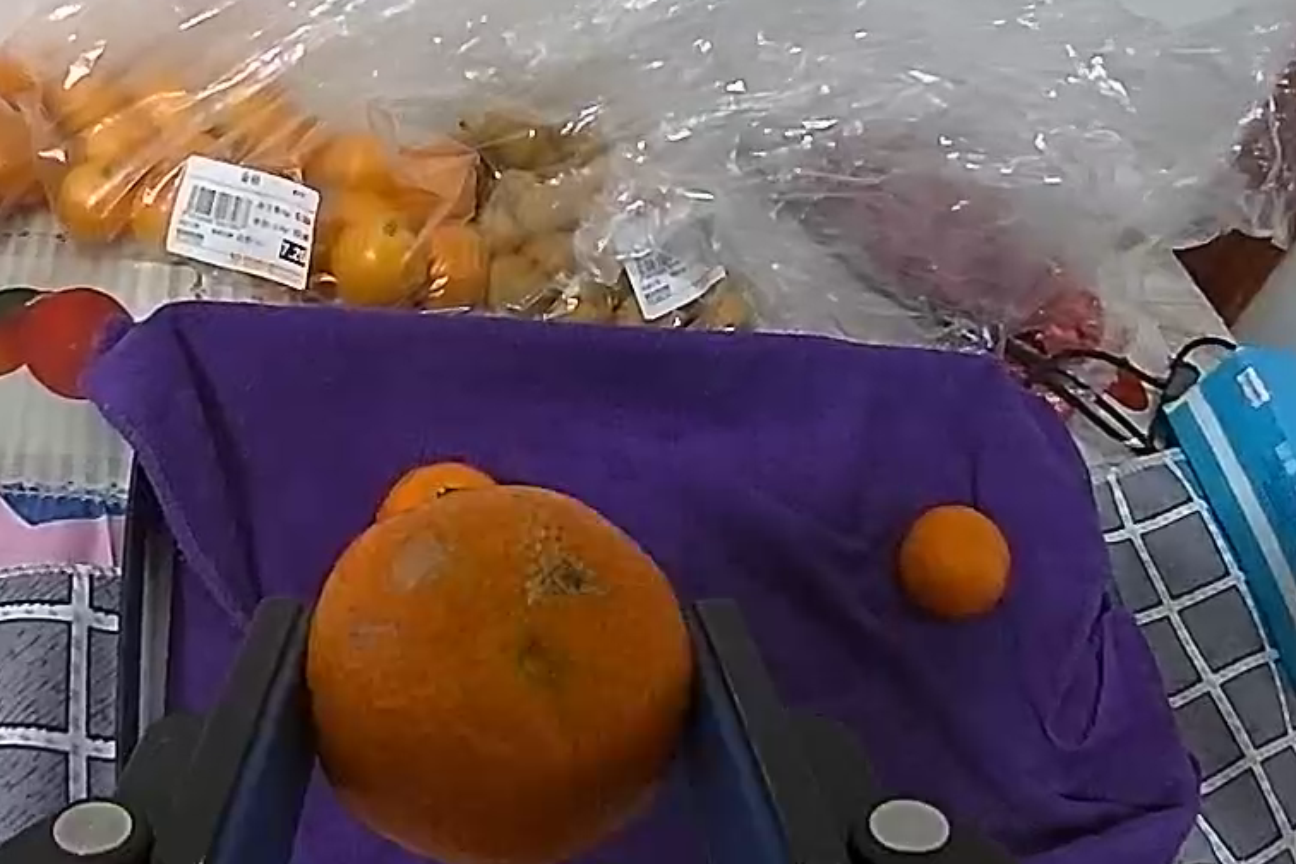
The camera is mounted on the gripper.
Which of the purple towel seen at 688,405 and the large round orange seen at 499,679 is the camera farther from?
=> the purple towel
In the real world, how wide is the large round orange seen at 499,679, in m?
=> 0.039 meters
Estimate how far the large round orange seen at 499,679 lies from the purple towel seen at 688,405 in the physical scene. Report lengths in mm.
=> 281 millimeters
